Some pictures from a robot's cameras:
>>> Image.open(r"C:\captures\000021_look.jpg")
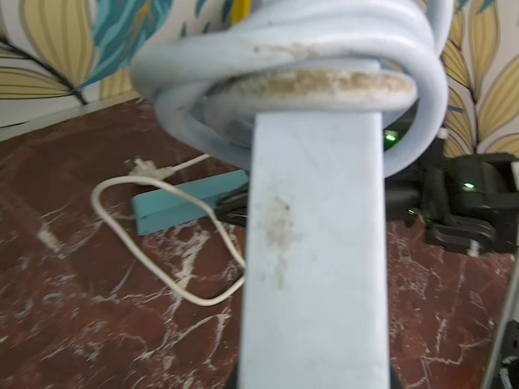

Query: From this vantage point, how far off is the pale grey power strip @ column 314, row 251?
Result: 2.3 inches
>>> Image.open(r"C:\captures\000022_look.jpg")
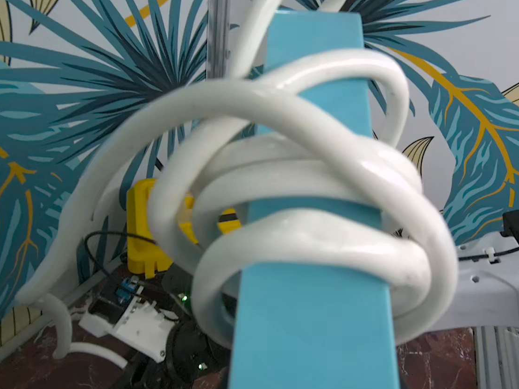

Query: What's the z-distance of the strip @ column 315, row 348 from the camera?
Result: 2.4 inches
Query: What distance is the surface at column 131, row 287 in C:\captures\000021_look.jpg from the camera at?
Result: 16.8 inches
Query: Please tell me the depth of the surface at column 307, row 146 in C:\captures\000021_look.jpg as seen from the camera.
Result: 2.3 inches
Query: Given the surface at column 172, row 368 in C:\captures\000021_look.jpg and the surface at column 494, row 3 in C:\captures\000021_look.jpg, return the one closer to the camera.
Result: the surface at column 172, row 368 in C:\captures\000021_look.jpg
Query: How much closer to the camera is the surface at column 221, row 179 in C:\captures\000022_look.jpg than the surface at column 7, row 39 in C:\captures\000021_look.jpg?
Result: 14.2 inches
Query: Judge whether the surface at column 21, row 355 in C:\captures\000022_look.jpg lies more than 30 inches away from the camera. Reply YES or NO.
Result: NO
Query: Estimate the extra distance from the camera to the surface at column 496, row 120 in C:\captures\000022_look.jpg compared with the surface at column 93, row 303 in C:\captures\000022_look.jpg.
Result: 5.3 inches
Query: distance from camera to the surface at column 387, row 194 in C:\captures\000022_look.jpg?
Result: 2.5 inches
